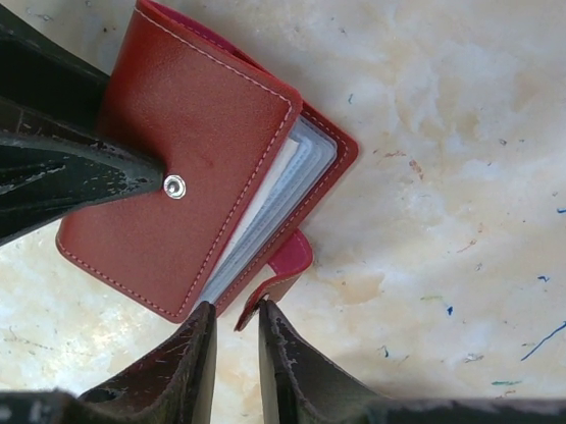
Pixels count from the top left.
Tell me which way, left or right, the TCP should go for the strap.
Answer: right
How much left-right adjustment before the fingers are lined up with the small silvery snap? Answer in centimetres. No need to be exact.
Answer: left by 2 cm
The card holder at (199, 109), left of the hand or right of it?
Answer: left
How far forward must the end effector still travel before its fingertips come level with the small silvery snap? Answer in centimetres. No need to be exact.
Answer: 4 cm
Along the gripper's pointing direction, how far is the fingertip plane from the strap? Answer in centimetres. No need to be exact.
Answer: 3 cm
